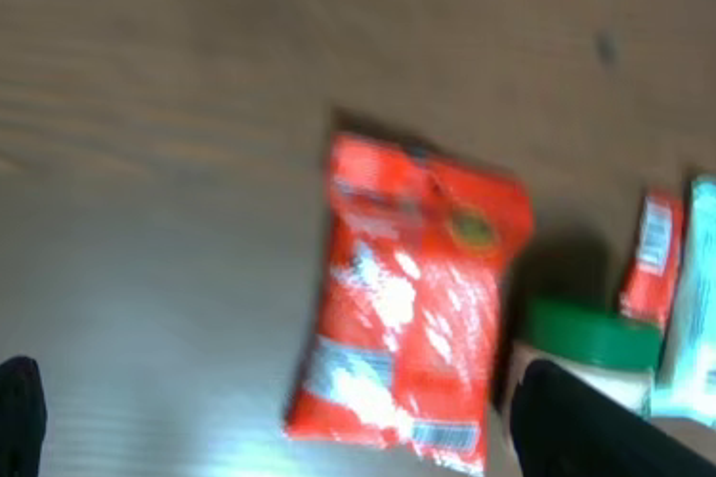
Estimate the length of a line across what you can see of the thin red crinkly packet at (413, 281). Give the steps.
True size ~ 15.8 cm
Endpoints: (381, 447), (438, 157)
Size in the image = sqrt((438 - 381)**2 + (447 - 157)**2) = 296 px
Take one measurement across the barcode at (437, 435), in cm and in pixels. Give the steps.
True size ~ 3.5 cm
Endpoints: (411, 435), (476, 437)
Size in the image = sqrt((476 - 411)**2 + (437 - 435)**2) = 65 px
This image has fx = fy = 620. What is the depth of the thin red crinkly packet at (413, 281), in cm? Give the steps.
Depth = focal length * true size / size in the image = 620 * 15.8 / 296 = 33.1 cm
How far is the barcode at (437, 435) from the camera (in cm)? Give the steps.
Depth = focal length * true size / size in the image = 620 * 3.5 / 65 = 33.4 cm
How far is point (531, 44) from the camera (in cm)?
35.2
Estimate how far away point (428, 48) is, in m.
0.347
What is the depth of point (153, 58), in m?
0.335
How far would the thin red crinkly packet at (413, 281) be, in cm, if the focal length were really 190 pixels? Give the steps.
Depth = focal length * true size / size in the image = 190 * 15.8 / 296 = 10.1 cm
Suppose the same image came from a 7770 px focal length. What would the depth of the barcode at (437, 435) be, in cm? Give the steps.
Depth = focal length * true size / size in the image = 7770 * 3.5 / 65 = 418.4 cm
